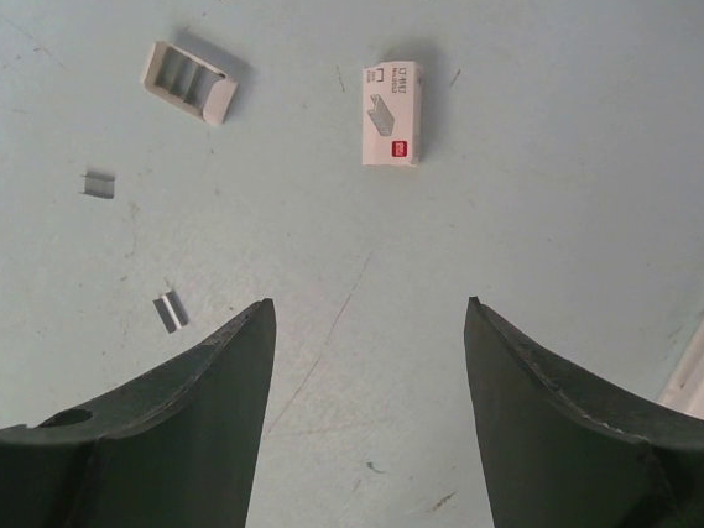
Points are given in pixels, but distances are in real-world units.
The spot at (479, 51) lies at a distance from the spot at (201, 280) of about 228 mm.
The spot at (394, 500) appears at a camera distance of 339 mm.
The distance from the camera to the spot at (201, 280) is 366 mm.
The camera is separated from the spot at (397, 492) by 337 mm.
Comparing how far the spot at (223, 217) and the spot at (479, 51) are from the camera, the nearer is the spot at (479, 51).
The distance between the lens and the spot at (343, 418) is 343 mm.
The distance from the spot at (397, 492) to the spot at (223, 217) is 209 mm.
Relative to the camera, the spot at (261, 95) sits at a depth of 329 mm.
